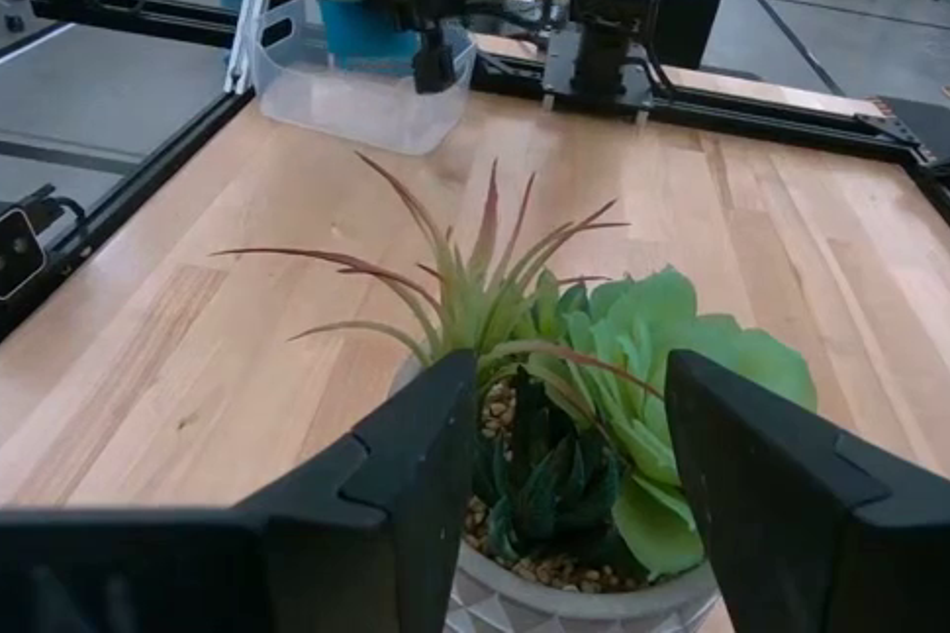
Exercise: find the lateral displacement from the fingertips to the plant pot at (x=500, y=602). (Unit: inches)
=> left: 0.6
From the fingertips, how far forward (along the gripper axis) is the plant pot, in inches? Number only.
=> 1.3
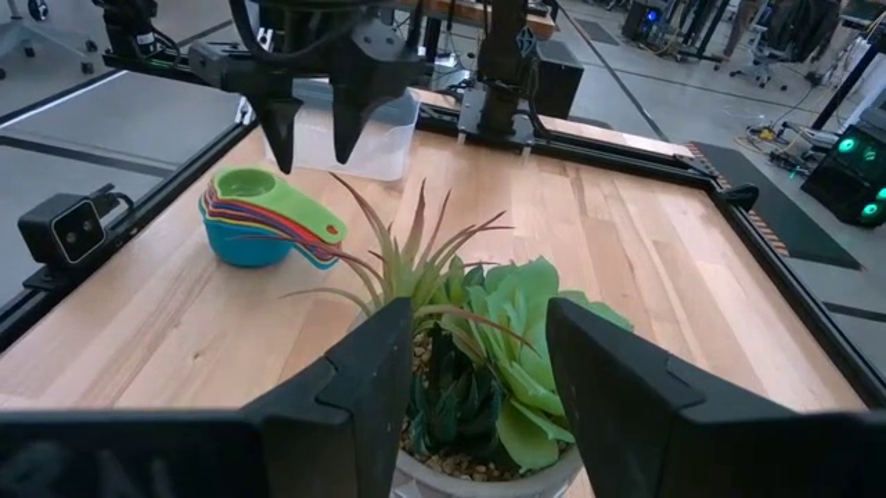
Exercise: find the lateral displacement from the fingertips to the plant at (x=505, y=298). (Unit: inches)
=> right: 0.7
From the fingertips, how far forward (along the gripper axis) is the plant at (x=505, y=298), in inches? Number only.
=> 3.4
